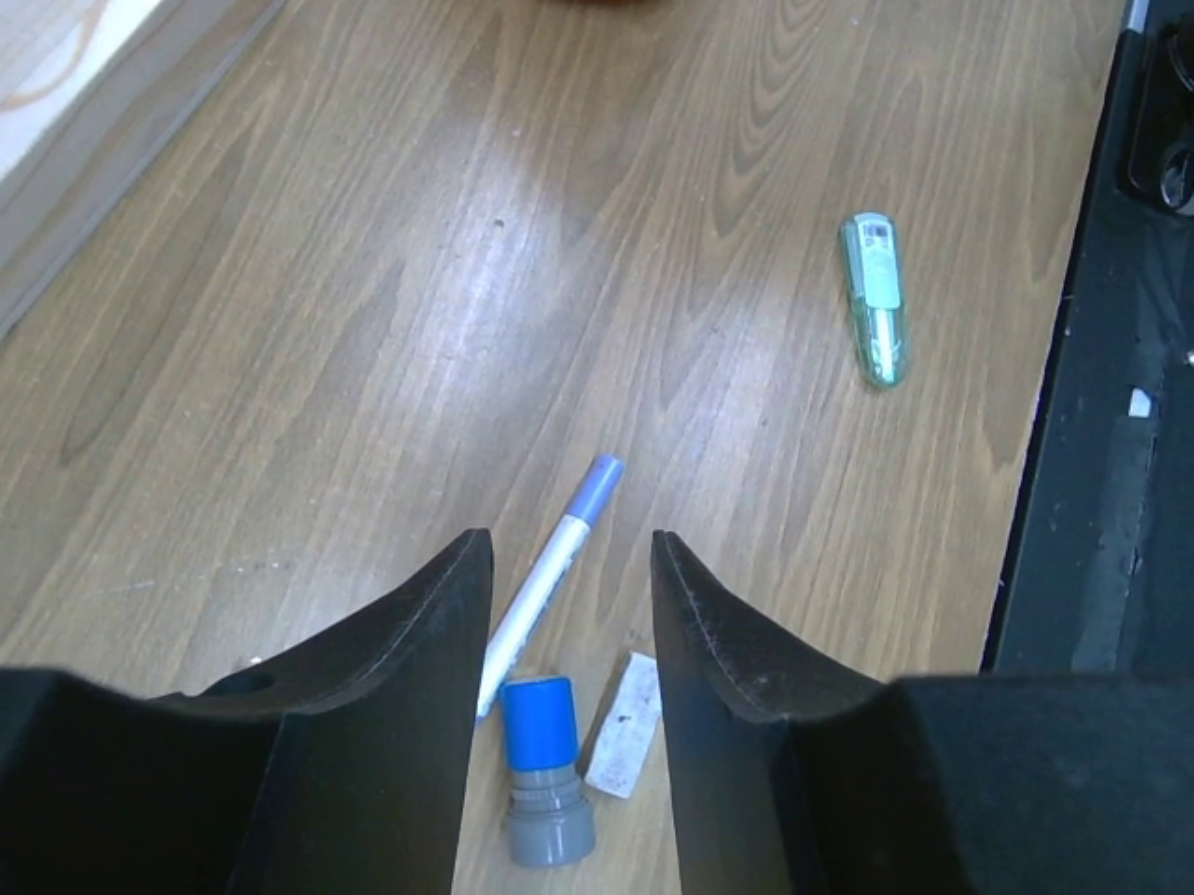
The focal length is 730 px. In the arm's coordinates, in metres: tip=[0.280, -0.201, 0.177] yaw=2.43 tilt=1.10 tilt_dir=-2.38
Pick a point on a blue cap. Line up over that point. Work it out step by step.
Blue cap: pixel (536, 707)
Where the gripper would land: (516, 583)
Offset right in the picture ≈ 0.007 m
Offset up in the picture ≈ -0.047 m
Picture right, in the arm's axes = (cos(yaw), sin(yaw)) = (cos(2.43), sin(2.43)) = (-0.757, 0.653)
Picture up, in the arm's axes = (-sin(yaw), cos(yaw)) = (-0.653, -0.757)
Move = offset right · picture right + offset up · picture up = 0.007 · (-0.757, 0.653) + (-0.047) · (-0.653, -0.757) = (0.025, 0.040) m
Goal = tip + move = (0.280, -0.201) + (0.025, 0.040) = (0.305, -0.161) m
Length of the move = √(0.025² + 0.040²) = 0.047 m
Lined up before the move (within 0.02 m)? 0.047 ≥ 0.02, so no
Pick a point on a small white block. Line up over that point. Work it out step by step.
Small white block: pixel (627, 728)
Where the gripper would land: (516, 583)
Offset right in the picture ≈ 0.045 m
Offset up in the picture ≈ -0.057 m
Picture right, in the arm's axes = (cos(yaw), sin(yaw)) = (cos(2.43), sin(2.43)) = (-0.757, 0.653)
Picture up, in the arm's axes = (-sin(yaw), cos(yaw)) = (-0.653, -0.757)
Move = offset right · picture right + offset up · picture up = 0.045 · (-0.757, 0.653) + (-0.057) · (-0.653, -0.757) = (0.003, 0.073) m
Goal = tip + move = (0.280, -0.201) + (0.003, 0.073) = (0.283, -0.128) m
Length of the move = √(0.003² + 0.073²) = 0.073 m
Lined up before the move (within 0.02 m)? 0.073 ≥ 0.02, so no
